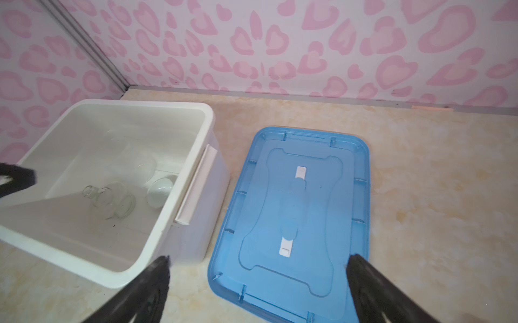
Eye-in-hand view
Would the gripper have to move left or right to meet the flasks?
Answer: Left.
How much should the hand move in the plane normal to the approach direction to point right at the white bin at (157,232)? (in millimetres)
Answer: 105 millimeters left and 62 millimeters down.
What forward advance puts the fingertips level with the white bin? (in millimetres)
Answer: 81 millimeters.
